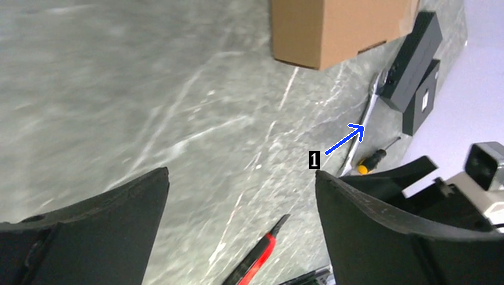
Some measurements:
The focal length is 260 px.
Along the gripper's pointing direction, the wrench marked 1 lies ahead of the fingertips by 0.243 metres.
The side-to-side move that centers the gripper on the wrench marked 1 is 0.209 metres right.
